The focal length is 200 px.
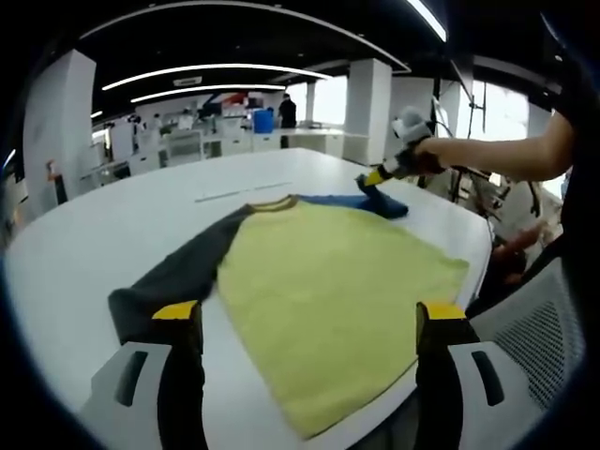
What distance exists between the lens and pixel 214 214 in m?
0.42

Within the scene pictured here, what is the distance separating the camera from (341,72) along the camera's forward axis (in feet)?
14.28

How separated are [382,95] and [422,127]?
179.28 inches

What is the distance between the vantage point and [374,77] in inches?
130.98

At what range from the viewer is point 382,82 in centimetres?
351.6

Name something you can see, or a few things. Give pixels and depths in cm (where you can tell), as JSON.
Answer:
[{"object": "white bench", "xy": [84, 244]}, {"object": "yellow garment", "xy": [328, 286], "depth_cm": 25.8}]

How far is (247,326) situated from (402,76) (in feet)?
18.69

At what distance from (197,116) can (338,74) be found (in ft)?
14.27

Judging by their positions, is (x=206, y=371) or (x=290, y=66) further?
(x=290, y=66)

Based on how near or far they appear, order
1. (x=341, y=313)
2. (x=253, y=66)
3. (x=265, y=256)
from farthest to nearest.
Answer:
(x=253, y=66) > (x=265, y=256) > (x=341, y=313)

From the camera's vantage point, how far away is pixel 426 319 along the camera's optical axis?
7.2cm

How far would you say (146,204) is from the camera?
1.476ft

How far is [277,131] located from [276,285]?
116.98 inches

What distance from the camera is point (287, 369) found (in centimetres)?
15.4

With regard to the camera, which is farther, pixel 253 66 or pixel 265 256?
pixel 253 66

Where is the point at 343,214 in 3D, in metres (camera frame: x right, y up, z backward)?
(0.078, 0.016, -0.437)

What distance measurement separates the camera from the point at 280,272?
275 mm

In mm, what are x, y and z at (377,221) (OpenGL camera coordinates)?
(149, -1, -414)
